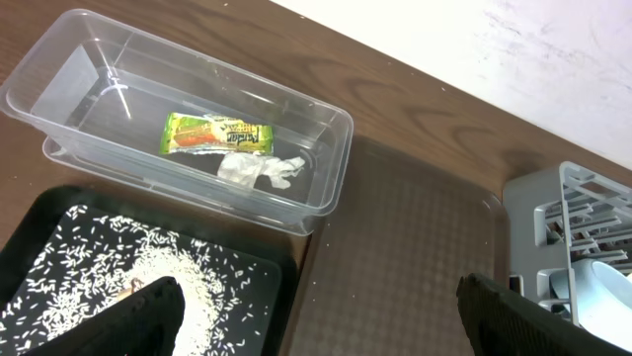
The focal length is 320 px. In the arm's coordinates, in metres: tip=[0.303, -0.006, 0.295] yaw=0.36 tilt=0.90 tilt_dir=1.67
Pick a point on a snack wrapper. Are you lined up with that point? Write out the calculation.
Snack wrapper: pixel (211, 133)
Going straight down, the gripper lands at: (232, 307)
Error right in the image ≈ -0.049 m
Error up in the image ≈ 0.204 m
Image right, in the arm's axes = (cos(yaw), sin(yaw)) = (cos(0.36), sin(0.36)) = (0.936, 0.352)
Image up, in the arm's axes = (-sin(yaw), cos(yaw)) = (-0.352, 0.936)
Move = error right × image right + error up × image up = -0.049 × (0.936, 0.352) + 0.204 × (-0.352, 0.936) = (-0.118, 0.174) m
Target = tip + move = (0.303, -0.006) + (-0.118, 0.174) = (0.185, 0.168) m
Length of the move = √((-0.118)² + 0.174²) = 0.210 m
Lined up (within 0.02 m)? 0.210 ≥ 0.02, so no
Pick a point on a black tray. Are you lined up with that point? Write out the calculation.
Black tray: pixel (60, 198)
Going straight down, the gripper lands at: (232, 307)
Error right in the image ≈ -0.194 m
Error up in the image ≈ 0.106 m
Image right, in the arm's axes = (cos(yaw), sin(yaw)) = (cos(0.36), sin(0.36)) = (0.936, 0.352)
Image up, in the arm's axes = (-sin(yaw), cos(yaw)) = (-0.352, 0.936)
Move = error right × image right + error up × image up = -0.194 × (0.936, 0.352) + 0.106 × (-0.352, 0.936) = (-0.219, 0.031) m
Target = tip + move = (0.303, -0.006) + (-0.219, 0.031) = (0.084, 0.025) m
Length of the move = √((-0.219)² + 0.031²) = 0.221 m
Lined up (within 0.02 m)? 0.221 ≥ 0.02, so no
